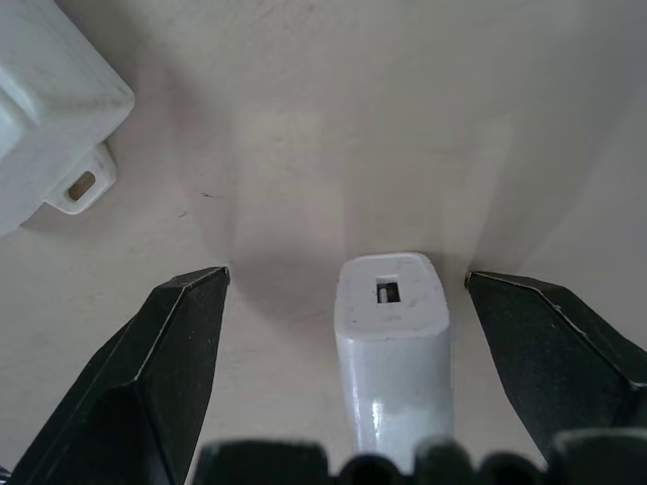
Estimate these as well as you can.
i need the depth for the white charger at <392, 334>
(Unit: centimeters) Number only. 8
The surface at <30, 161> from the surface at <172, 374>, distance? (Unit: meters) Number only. 0.05
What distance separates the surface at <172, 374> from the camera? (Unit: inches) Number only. 3
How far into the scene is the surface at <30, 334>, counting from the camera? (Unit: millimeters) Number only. 127
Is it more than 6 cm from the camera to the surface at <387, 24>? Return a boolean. true
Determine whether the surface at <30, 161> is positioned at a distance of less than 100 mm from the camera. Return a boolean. true
